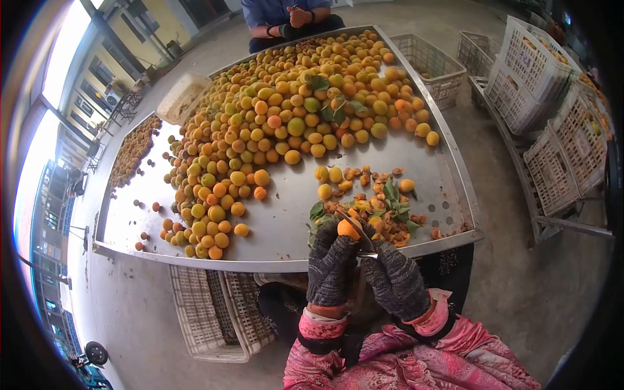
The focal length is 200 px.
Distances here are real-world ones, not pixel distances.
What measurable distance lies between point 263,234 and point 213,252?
157 mm

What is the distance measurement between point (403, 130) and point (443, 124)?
129 mm

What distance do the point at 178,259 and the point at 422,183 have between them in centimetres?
71.4

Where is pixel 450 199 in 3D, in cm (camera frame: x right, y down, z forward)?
(33.3, 3.4, 41.2)

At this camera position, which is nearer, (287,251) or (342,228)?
(342,228)

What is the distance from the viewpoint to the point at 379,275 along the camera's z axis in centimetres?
22.7

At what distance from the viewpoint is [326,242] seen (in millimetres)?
279

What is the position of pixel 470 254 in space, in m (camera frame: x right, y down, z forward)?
(0.384, 0.171, 0.363)

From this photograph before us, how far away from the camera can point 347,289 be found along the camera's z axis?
27.6cm

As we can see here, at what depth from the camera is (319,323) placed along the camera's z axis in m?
0.251

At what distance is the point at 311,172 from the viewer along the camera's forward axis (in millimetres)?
570

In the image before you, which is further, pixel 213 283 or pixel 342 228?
pixel 213 283

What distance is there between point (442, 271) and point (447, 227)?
104 millimetres

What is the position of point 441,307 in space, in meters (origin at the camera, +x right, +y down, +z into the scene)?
(0.189, 0.184, 0.214)

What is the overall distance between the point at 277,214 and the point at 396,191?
0.303 meters

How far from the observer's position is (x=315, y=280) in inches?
10.14

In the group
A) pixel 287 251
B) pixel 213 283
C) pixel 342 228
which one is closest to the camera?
pixel 342 228

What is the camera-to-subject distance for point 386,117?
0.513 metres

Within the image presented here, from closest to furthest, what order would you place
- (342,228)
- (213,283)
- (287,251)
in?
1. (342,228)
2. (287,251)
3. (213,283)

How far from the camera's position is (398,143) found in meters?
0.531

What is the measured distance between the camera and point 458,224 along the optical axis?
1.261 ft

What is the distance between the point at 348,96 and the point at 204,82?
849 millimetres
